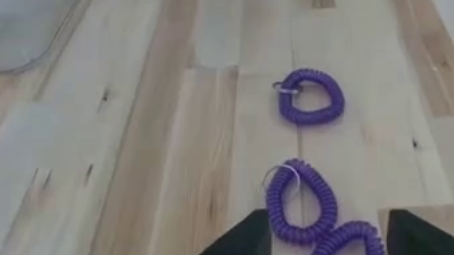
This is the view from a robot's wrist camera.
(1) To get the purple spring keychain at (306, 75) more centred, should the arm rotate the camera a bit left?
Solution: no
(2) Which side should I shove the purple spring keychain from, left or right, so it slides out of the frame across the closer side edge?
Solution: left
